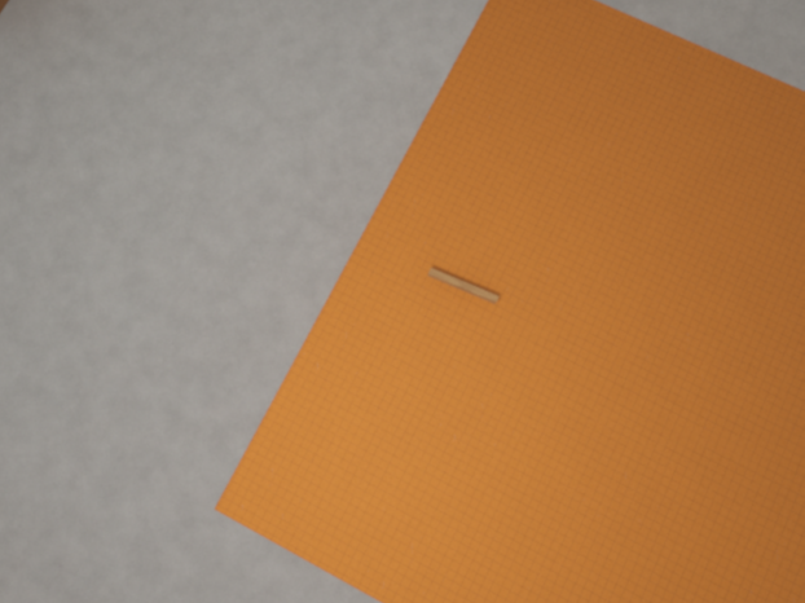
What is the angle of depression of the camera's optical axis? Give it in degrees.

80°

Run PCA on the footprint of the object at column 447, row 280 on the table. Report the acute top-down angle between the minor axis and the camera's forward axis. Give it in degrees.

23°

